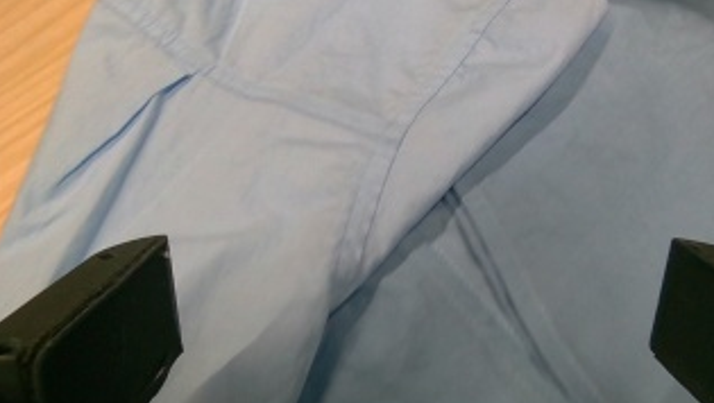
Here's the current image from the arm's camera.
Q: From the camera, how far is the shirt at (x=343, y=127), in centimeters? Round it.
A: Depth: 16 centimeters.
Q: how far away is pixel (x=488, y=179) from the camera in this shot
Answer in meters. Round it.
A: It's roughly 0.15 meters from the lens.
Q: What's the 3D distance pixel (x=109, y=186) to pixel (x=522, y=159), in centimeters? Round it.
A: About 13 centimeters apart.
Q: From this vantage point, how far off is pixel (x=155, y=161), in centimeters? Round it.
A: Depth: 16 centimeters.
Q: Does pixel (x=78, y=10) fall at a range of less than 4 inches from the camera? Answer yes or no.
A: No.
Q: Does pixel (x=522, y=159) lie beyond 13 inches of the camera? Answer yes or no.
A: No.
